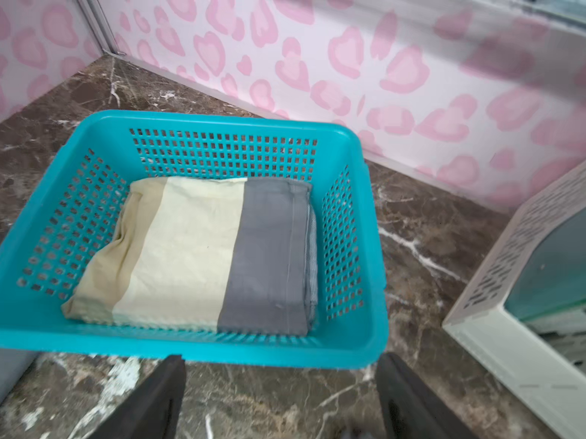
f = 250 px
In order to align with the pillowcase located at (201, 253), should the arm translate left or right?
left
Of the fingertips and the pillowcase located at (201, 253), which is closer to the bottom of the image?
the fingertips
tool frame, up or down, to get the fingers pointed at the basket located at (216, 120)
up
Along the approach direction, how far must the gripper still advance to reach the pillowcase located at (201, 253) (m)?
0.217 meters
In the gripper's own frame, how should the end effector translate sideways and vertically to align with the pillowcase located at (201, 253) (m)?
left: 0.102 meters, down: 0.090 meters
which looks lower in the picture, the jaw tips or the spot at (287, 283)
the jaw tips
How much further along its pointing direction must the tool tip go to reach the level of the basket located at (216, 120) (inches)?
11.3 inches
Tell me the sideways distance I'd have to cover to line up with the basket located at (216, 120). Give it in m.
left: 0.082 meters
